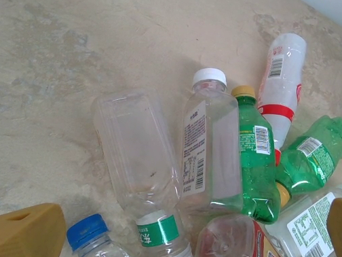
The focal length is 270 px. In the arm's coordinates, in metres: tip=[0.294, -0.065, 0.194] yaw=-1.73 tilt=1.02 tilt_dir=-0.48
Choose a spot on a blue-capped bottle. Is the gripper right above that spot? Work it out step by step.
Blue-capped bottle: pixel (96, 243)
Going straight down, the gripper lands at: (106, 234)
Offset right in the picture ≈ -0.008 m
Offset up in the picture ≈ -0.006 m
Picture right, in the arm's axes = (cos(yaw), sin(yaw)) = (cos(-1.73), sin(-1.73)) = (-0.159, -0.987)
Picture up, in the arm's axes = (-sin(yaw), cos(yaw)) = (0.987, -0.159)
Move = offset right · picture right + offset up · picture up = -0.008 · (-0.159, -0.987) + (-0.006) · (0.987, -0.159) = (-0.005, 0.009) m
New position = tip + move = (0.294, -0.065) + (-0.005, 0.009) = (0.289, -0.056) m
Distance to move = √((-0.005)² + 0.009²) = 0.010 m
Lined up (within 0.02 m)? 0.010 < 0.02, so yes
